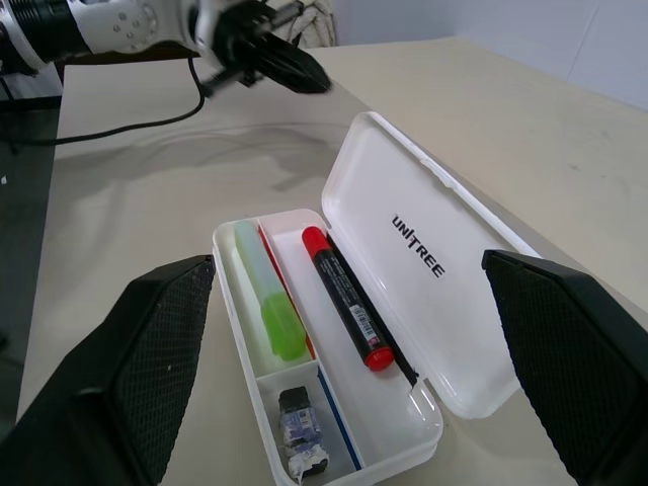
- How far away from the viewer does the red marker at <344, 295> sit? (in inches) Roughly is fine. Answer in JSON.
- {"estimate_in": 10}
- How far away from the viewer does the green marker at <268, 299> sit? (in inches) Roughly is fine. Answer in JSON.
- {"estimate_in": 10}
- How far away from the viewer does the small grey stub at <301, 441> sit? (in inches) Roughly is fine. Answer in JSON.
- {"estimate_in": 8}
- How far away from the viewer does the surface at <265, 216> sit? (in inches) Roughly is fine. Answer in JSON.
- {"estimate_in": 13}
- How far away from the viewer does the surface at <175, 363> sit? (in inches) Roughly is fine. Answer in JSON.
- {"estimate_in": 3}
